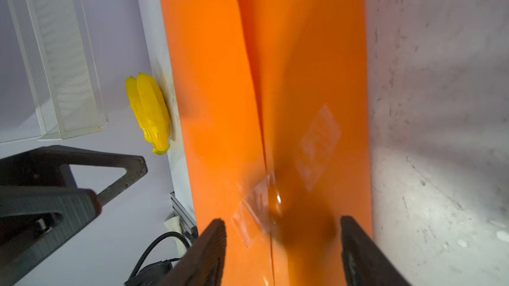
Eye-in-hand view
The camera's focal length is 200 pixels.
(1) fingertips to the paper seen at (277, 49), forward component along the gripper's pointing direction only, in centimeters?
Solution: 2.5 cm.
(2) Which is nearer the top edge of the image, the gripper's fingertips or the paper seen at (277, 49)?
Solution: The paper seen at (277, 49).
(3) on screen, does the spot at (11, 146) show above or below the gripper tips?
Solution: Above.
